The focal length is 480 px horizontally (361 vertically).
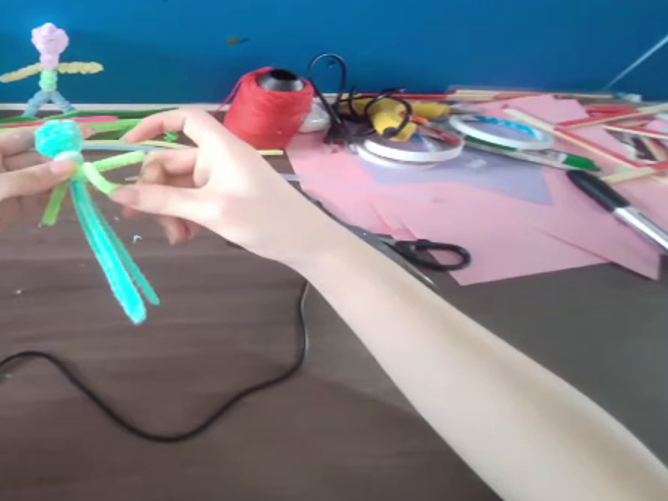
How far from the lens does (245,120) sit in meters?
0.439

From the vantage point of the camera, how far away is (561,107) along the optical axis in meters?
0.648

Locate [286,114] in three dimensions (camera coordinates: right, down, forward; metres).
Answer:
(-0.030, -0.154, 0.432)

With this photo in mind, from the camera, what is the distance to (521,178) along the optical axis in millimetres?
564

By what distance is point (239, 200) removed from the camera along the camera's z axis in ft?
0.761

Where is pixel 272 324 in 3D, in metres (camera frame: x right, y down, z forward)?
(-0.042, 0.066, 0.368)

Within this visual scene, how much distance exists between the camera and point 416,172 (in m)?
0.523

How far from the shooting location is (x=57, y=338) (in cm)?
29.2

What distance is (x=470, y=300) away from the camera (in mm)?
465

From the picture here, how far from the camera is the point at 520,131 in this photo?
2.014ft

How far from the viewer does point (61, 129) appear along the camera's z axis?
0.218 m
